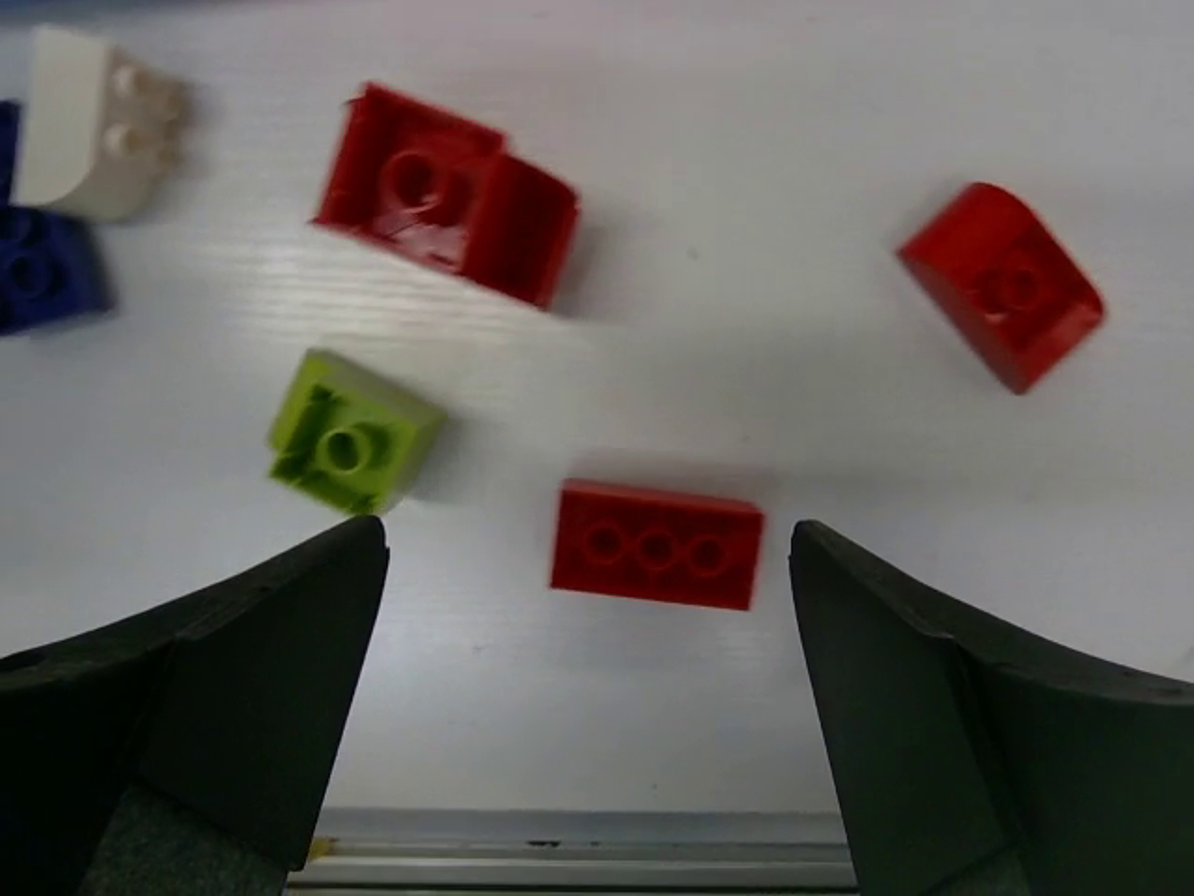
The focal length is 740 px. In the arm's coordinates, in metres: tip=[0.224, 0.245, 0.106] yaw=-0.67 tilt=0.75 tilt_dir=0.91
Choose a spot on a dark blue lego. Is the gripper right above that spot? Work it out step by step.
Dark blue lego: at (51, 279)
Where the gripper would land: (601, 467)
Offset right in the image ≈ -0.166 m
Offset up in the image ≈ 0.060 m
Image right, in the arm's axes = (cos(yaw), sin(yaw)) = (cos(-0.67), sin(-0.67)) = (0.784, -0.621)
Image up, in the arm's axes = (-sin(yaw), cos(yaw)) = (0.621, 0.784)
Move = offset right · image right + offset up · image up = -0.166 · (0.784, -0.621) + 0.060 · (0.621, 0.784) = (-0.093, 0.150) m
New position = tip + move = (0.224, 0.245) + (-0.093, 0.150) = (0.131, 0.395) m
Distance to move = √((-0.093)² + 0.150²) = 0.176 m
Lined up (within 0.02 m)? 0.176 ≥ 0.02, so no
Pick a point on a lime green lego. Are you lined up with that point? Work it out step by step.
Lime green lego: at (349, 434)
Where the gripper would land: (601, 467)
Offset right in the image ≈ -0.069 m
Offset up in the image ≈ 0.014 m
Image right, in the arm's axes = (cos(yaw), sin(yaw)) = (cos(-0.67), sin(-0.67)) = (0.784, -0.621)
Image up, in the arm's axes = (-sin(yaw), cos(yaw)) = (0.621, 0.784)
Move = offset right · image right + offset up · image up = -0.069 · (0.784, -0.621) + 0.014 · (0.621, 0.784) = (-0.045, 0.054) m
New position = tip + move = (0.224, 0.245) + (-0.045, 0.054) = (0.179, 0.299) m
Distance to move = √((-0.045)² + 0.054²) = 0.070 m
Lined up (within 0.02 m)? 0.070 ≥ 0.02, so no
